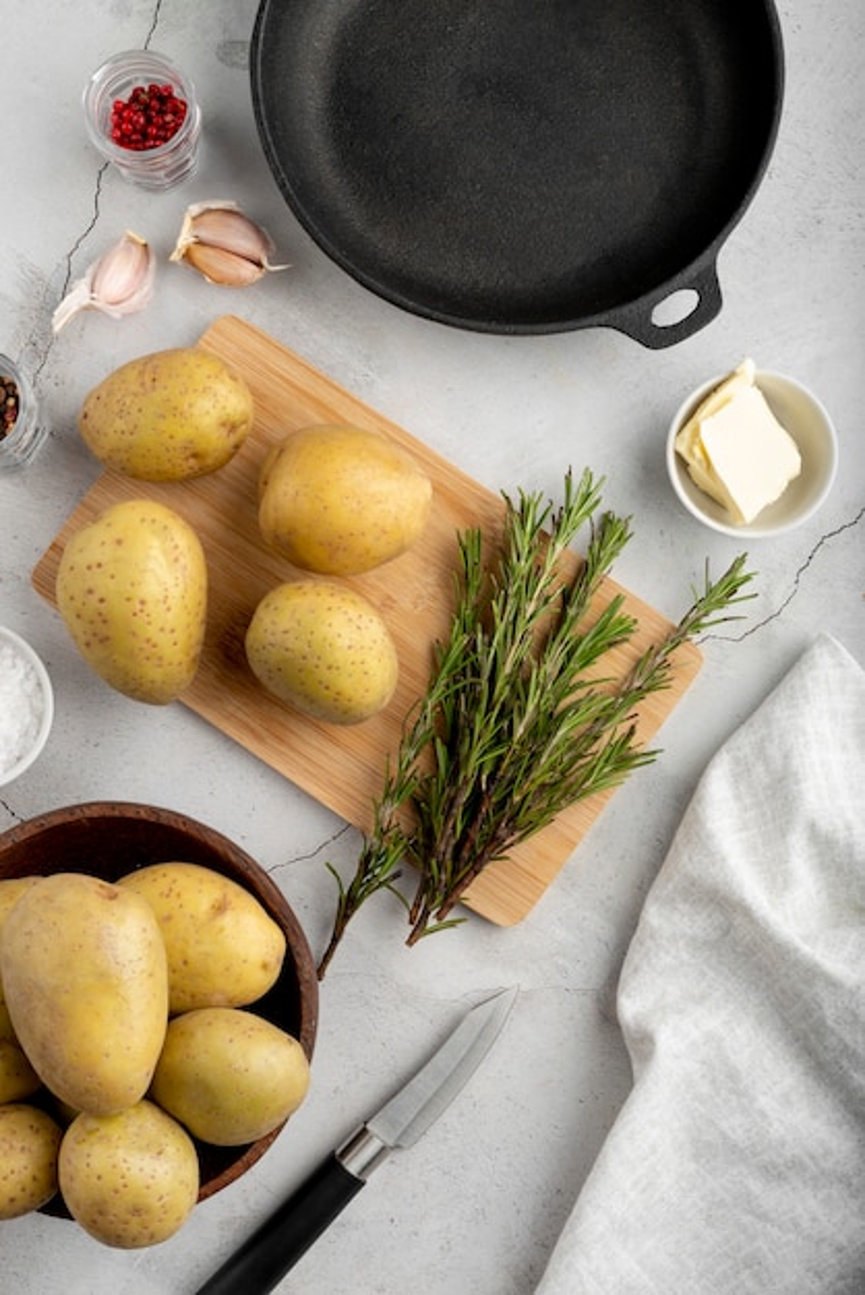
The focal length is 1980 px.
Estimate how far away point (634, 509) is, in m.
0.855
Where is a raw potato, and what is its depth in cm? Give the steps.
Pixel: (137, 598)
Opposite edges: (123, 503), (152, 704)
Span in pixels = sqrt((152 - 123)^2 + (704 - 503)^2) = 203 px
Real span: about 7.8 cm
Distance = focal length * real span / span in pixels = 1980 * 7.8 / 203 = 76.1 cm
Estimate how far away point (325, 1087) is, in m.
0.846
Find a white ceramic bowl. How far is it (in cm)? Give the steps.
Pixel: (801, 433)
Opposite edges: (688, 509), (830, 418)
Span in pixels = sqrt((830 - 688)^2 + (509 - 418)^2) = 169 px
Real span: about 7.2 cm
Distance = focal length * real span / span in pixels = 1980 * 7.2 / 169 = 84.4 cm
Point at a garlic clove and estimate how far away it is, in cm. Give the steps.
Pixel: (224, 245)
Opposite edges: (183, 224), (286, 267)
Span in pixels = sqrt((286 - 183)^2 + (267 - 224)^2) = 112 px
Real span: about 4.7 cm
Distance = focal length * real span / span in pixels = 1980 * 4.7 / 112 = 83.1 cm
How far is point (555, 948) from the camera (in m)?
0.851
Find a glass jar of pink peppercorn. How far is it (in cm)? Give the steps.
Pixel: (143, 118)
Opposite edges: (116, 54), (172, 185)
Span in pixels = sqrt((172 - 116)^2 + (185 - 54)^2) = 142 px
Real span: about 5.9 cm
Distance = focal length * real span / span in pixels = 1980 * 5.9 / 142 = 82.3 cm
